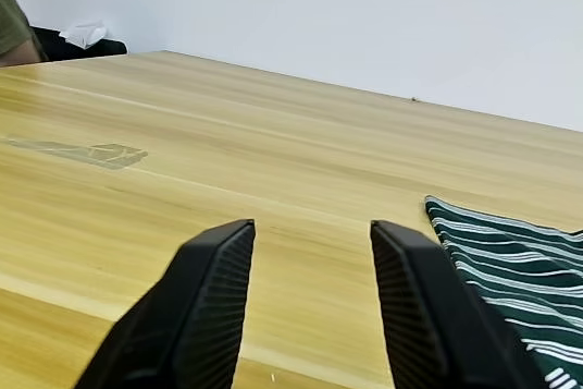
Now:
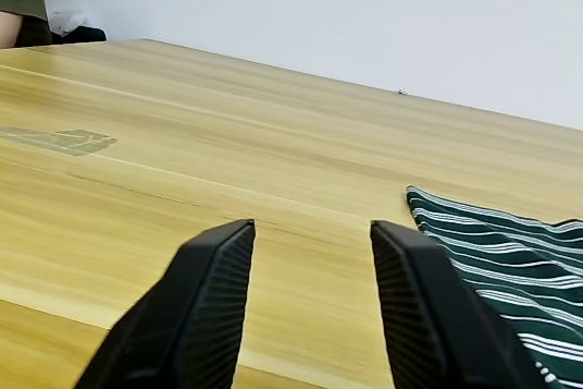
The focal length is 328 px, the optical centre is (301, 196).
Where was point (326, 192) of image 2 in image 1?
[347, 202]
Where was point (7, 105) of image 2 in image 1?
[44, 120]
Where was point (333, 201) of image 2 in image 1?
[354, 210]
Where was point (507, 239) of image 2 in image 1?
[525, 248]
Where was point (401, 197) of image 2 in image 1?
[420, 207]
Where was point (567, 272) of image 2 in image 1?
out of view
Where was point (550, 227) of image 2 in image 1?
[569, 235]
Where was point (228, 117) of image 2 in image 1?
[249, 128]
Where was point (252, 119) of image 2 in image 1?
[272, 130]
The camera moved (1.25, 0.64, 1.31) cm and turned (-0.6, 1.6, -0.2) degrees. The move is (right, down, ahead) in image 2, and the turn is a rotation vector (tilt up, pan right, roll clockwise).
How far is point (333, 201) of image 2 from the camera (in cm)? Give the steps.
Match in image 1: (354, 210)
Lens distortion: small
Without the rotation = (354, 210) rotated by (0.6, -1.6, 0.2) degrees = (345, 207)
Disparity in x = 345 − 333 = 12 px
Pixels from centre = 345 − 301 = 44 px
Depth = (focal length × move right − pixels from centre × move ahead) ÷ disparity = (328 × 1.25 − 44 × 1.31) ÷ 12 = (410 − 57.64) ÷ 12 = 352.36 ÷ 12 = 29.4 cm
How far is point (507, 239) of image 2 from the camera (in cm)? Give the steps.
Match in image 1: (525, 248)
Lens distortion: small
Without the rotation = (525, 248) rotated by (0.6, -1.6, 0.2) degrees = (511, 244)
Disparity in y = 244 − 239 = 5 px, too small to triangulate
Depth ≈ 27.3 cm
